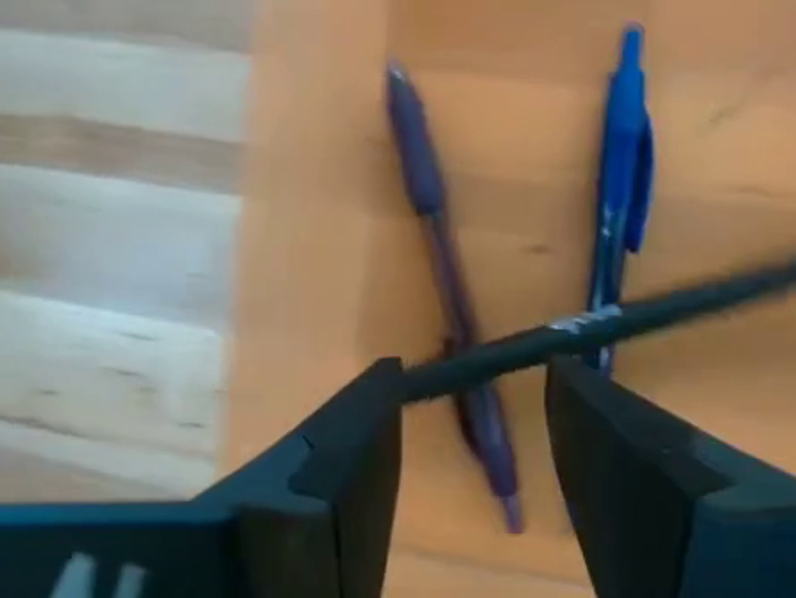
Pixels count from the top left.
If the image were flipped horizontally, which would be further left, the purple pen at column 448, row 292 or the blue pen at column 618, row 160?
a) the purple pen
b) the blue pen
b
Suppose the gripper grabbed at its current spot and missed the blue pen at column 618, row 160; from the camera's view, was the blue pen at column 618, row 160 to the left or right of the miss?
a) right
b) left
a
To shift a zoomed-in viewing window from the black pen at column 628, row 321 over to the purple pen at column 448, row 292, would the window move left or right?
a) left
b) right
a
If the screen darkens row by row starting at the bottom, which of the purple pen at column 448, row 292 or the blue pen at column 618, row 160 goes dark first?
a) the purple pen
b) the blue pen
a
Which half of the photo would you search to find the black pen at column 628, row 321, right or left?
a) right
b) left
a
